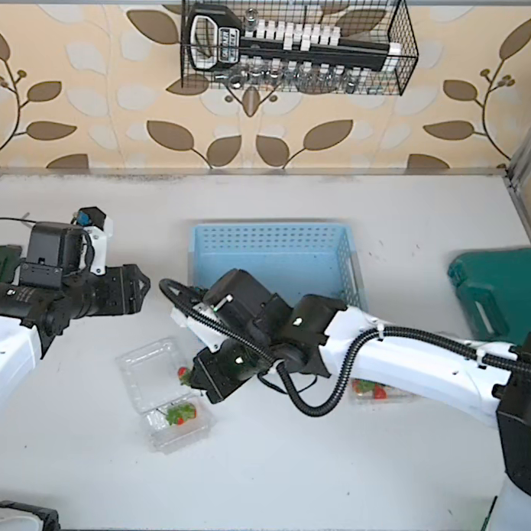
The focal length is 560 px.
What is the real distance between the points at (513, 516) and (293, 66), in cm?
66.6
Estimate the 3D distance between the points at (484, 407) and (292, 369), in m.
0.196
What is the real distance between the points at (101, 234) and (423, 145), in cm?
77.5
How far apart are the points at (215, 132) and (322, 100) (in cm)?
23.3
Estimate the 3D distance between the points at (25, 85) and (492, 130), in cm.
96.9
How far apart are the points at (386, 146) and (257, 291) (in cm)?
69.3
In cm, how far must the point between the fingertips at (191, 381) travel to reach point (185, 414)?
8.7
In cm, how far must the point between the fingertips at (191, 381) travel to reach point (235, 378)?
11.4
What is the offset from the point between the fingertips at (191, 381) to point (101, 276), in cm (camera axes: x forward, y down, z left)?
-6.6, -15.8, 11.7
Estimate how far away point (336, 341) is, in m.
0.575
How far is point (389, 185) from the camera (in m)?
1.229
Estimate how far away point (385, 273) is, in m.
1.058
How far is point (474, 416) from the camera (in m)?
0.506
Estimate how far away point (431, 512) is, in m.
0.808
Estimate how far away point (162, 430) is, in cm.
88.0
